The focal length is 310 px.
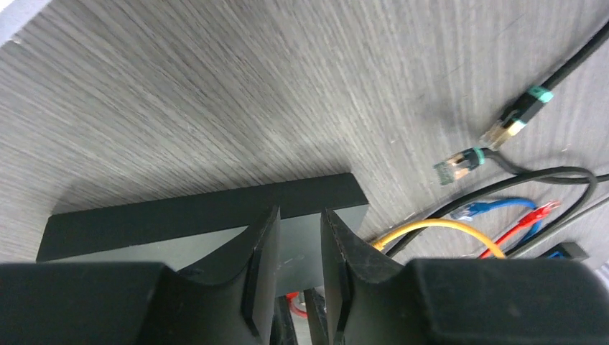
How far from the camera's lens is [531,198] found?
318 mm

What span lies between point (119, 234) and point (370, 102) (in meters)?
0.135

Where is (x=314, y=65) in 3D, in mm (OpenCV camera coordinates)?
(4, -46, 132)

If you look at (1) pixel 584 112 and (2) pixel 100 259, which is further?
(1) pixel 584 112

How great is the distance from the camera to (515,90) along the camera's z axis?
0.185 m

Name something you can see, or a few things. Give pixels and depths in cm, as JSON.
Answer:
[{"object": "blue plug", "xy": [477, 210], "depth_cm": 26.0}]

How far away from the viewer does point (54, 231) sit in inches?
5.41

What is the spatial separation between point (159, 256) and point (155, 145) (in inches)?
2.13

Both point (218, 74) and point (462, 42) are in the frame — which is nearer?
point (218, 74)

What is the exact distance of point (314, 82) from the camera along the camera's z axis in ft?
0.451

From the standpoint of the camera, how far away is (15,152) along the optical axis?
11.8 centimetres

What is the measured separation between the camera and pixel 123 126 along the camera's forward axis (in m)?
0.124

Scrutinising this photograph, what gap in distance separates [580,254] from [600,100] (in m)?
0.405

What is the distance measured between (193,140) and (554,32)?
19.1 centimetres

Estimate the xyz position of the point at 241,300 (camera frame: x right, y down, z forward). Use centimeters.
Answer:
(-1.3, 2.6, 6.2)

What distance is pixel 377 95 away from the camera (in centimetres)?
15.4

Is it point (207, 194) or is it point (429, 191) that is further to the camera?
point (429, 191)

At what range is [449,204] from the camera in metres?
0.258
